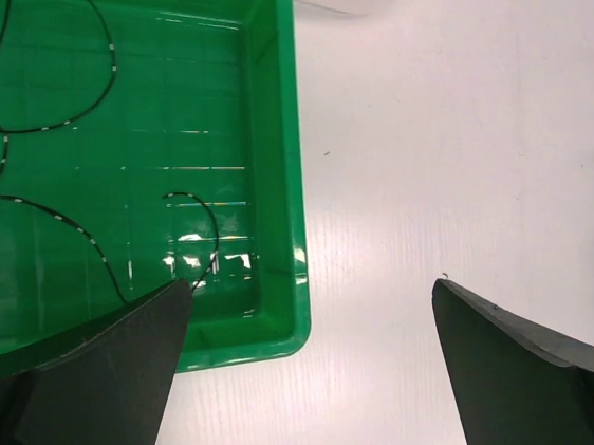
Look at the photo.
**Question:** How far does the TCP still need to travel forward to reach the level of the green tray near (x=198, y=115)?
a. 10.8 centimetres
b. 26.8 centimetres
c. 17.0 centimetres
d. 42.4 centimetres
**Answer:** c

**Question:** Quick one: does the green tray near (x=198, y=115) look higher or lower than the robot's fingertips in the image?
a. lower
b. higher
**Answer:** b

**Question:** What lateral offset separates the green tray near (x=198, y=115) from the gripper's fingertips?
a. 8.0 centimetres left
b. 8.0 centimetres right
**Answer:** a

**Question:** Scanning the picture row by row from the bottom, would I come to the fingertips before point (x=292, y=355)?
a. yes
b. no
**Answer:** b

